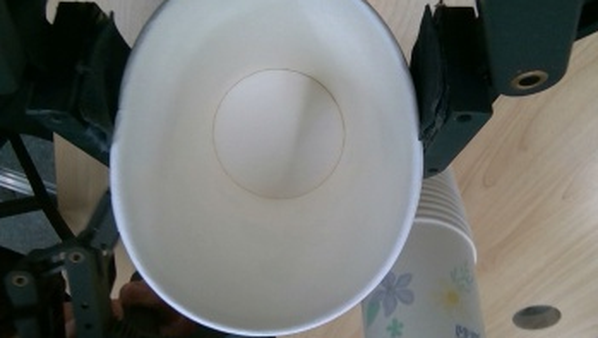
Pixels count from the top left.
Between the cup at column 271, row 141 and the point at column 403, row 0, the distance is 5.7 inches.
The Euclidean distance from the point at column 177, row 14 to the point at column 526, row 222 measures 13.2 inches.
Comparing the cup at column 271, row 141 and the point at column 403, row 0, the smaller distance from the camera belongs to the cup at column 271, row 141.
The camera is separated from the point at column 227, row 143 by 5.2 inches.
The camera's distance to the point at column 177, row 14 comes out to 3.2 inches.
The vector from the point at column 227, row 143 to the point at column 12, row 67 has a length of 2.8 inches.
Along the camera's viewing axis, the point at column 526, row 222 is 12.4 inches out.
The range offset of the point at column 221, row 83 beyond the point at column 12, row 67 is 2.1 inches.
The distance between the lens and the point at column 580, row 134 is 10.1 inches.
